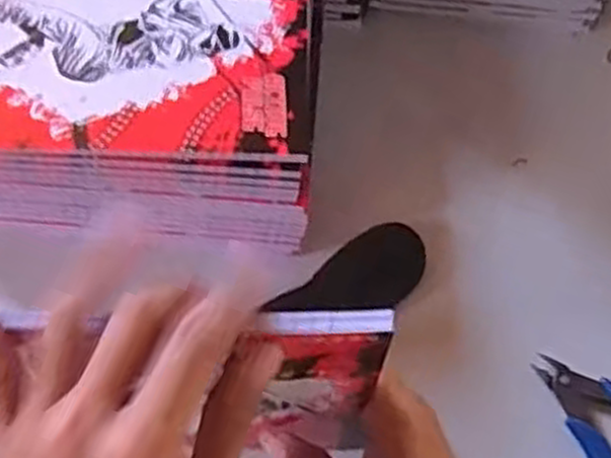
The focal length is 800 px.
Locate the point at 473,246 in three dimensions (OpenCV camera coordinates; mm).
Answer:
(97, 10, 463)

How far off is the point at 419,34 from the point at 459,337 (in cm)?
21.3

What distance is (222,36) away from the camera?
1.382ft

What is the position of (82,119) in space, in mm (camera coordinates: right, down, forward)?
(-108, -54, 393)

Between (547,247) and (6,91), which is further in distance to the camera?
(547,247)

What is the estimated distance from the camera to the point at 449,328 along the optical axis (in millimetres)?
438

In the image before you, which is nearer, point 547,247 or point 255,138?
point 255,138

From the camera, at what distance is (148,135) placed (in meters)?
0.391

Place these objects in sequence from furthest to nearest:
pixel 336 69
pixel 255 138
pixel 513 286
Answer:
pixel 336 69
pixel 513 286
pixel 255 138

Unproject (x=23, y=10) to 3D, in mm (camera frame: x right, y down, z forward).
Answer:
(-148, -115, 423)

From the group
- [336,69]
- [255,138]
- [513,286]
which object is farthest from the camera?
[336,69]

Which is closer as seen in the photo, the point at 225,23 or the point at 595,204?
the point at 225,23

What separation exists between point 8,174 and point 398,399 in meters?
0.219

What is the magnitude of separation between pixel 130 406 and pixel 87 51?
0.217 meters

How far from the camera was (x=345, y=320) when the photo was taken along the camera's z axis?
29.0 cm

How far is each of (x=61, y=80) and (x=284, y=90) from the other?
111 millimetres

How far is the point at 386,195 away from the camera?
474 millimetres

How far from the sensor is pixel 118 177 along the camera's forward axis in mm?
403

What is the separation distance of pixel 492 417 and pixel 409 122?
0.613 ft

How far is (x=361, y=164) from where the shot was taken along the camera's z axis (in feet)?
1.576

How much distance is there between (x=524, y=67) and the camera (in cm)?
52.9

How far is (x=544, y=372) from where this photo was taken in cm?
42.7

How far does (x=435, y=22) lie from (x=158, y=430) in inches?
14.61
